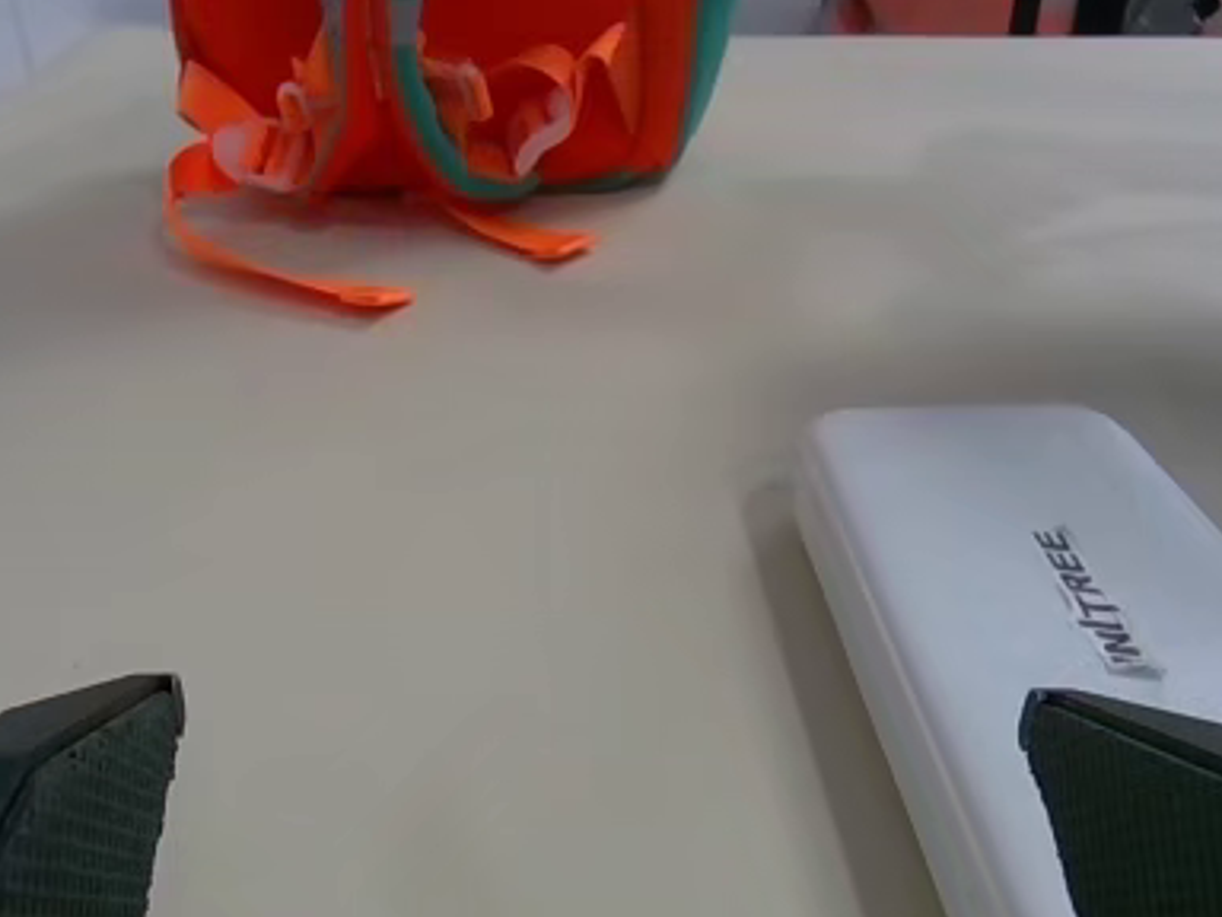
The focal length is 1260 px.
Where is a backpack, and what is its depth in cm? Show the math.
Pixel: (494, 39)
Edges: (179, 93), (711, 93)
Size in the image = 711 - 179 = 532 px
Real size ≈ 19.9 cm
Distance = focal length * real size / size in the image = 1260 * 19.9 / 532 = 47.1 cm
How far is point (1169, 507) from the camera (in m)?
0.249
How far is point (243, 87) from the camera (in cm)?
46.6
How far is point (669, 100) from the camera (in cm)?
46.2
